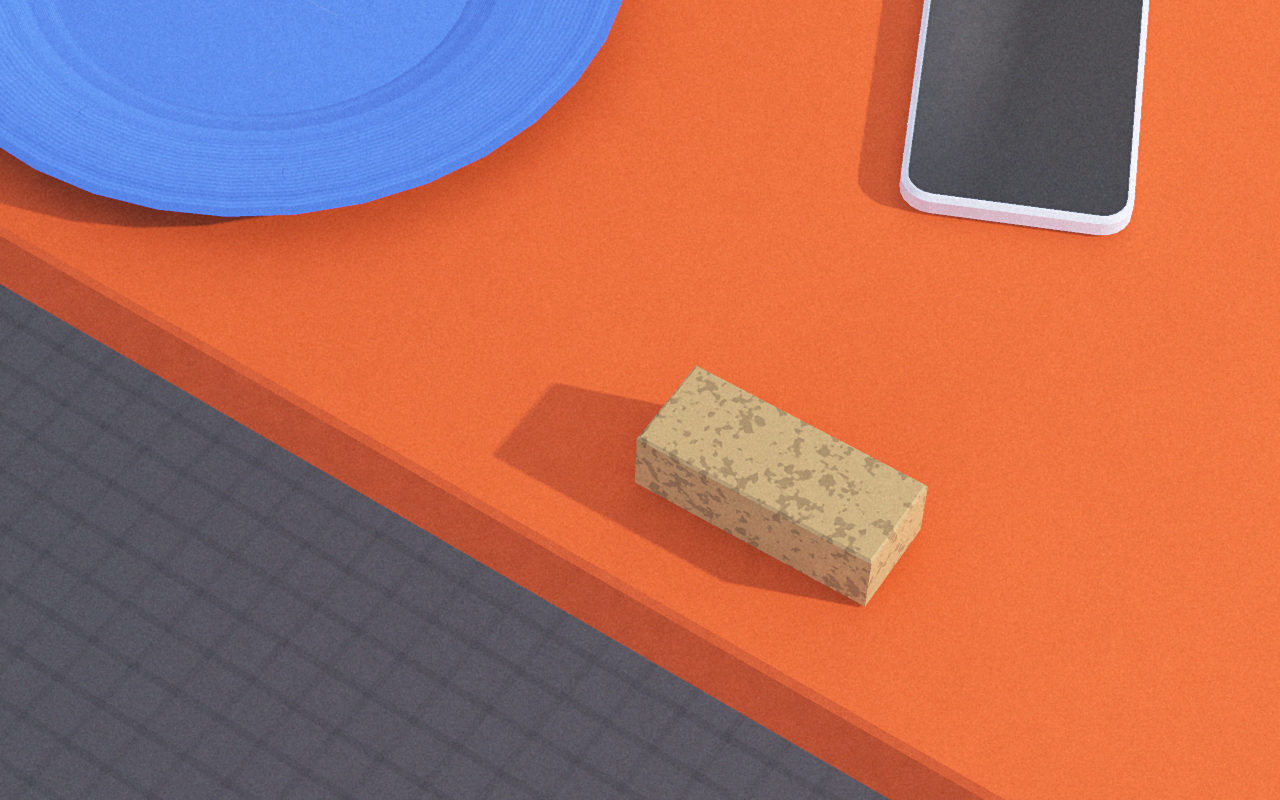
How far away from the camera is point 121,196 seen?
0.91 meters

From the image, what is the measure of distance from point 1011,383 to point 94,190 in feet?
0.90

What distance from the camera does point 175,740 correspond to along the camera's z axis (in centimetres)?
187.7

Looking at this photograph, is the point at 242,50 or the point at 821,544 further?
the point at 242,50

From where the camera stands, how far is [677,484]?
861 millimetres

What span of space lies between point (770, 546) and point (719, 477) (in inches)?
0.98

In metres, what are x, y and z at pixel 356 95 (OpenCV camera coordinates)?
(-0.087, -0.093, 0.953)

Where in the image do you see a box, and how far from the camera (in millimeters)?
[780, 484], 847 millimeters

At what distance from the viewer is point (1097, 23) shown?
97.3 centimetres

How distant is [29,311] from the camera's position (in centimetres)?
207.0

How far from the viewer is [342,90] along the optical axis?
0.95 meters

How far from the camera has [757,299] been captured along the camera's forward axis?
0.91 m

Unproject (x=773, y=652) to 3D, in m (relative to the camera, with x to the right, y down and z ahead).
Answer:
(0.036, 0.068, 0.841)

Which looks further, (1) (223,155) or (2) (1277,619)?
(1) (223,155)

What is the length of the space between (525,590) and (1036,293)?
105.8 centimetres

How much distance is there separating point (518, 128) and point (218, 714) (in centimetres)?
101.8

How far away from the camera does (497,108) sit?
0.94m

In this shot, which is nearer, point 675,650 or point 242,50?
point 675,650
